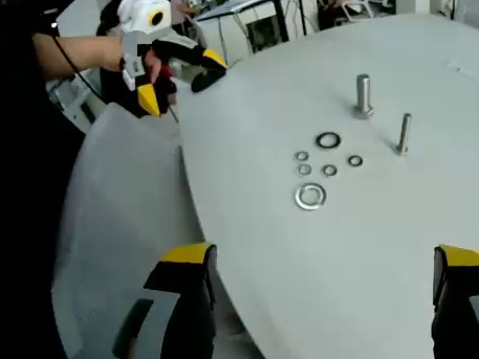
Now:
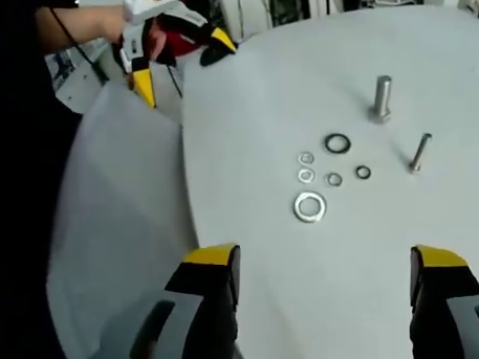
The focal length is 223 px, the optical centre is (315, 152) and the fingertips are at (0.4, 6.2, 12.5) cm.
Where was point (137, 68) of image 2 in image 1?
[141, 83]
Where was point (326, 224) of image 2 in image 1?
[327, 210]
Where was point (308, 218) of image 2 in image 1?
[309, 206]
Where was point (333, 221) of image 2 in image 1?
[333, 207]
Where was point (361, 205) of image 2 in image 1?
[357, 190]
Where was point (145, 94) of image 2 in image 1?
[149, 105]
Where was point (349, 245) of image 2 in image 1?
[351, 227]
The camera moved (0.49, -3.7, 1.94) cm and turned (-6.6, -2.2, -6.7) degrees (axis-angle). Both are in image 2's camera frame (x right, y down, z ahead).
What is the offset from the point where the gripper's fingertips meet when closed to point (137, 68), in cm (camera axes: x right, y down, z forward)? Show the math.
Match in image 1: (141, 83)
Lens distortion: large, but it mostly cancels out here
Corrected for the turn = (141, 83) rotated by (6.6, 2.2, 6.7) degrees = (157, 36)
Parallax in y = 36 − 68 = -32 px
Pixels from centre = 36 − 152 = -116 px
Depth = (focal length × move down − pixels from centre × move ahead) ÷ parallax = (223 × (-3.7) − (-116) × 1.94) ÷ (-32) = (-825.1 − (-225.04)) ÷ (-32) = -600.06 ÷ (-32) = 18.8 cm
Right of the camera ≈ -21.2 cm
Down from the camera ≈ -10.0 cm
Offset = (right, down, depth) − fingertips = (-21.2, -10.0, 18.8) − (0.4, 6.2, 12.5) = (-21.6, -16.2, 6.3) cm
Between the fingers? no
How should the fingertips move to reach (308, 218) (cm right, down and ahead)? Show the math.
Match in image 1: (309, 206)
Lens distortion: small
Corrected for the turn = (309, 206) rotated by (6.6, 2.2, 6.7) degrees = (313, 179)
Parallax in y = 179 − 218 = -39 px
Pixels from centre = 179 − 152 = 27 px
Depth = (focal length × move down − pixels from centre × move ahead) ÷ parallax = (223 × (-3.7) − 27 × 1.94) ÷ (-39) = (-825.1 − 52.38) ÷ (-39) = -877.48 ÷ (-39) = 22.5 cm
Right of the camera ≈ -0.8 cm
Down from the camera ≈ 6.9 cm
Offset = (right, down, depth) − fingertips = (-0.8, 6.9, 22.5) − (0.4, 6.2, 12.5) = (-1.2, 0.7, 10.0) cm
Between the fingers? no
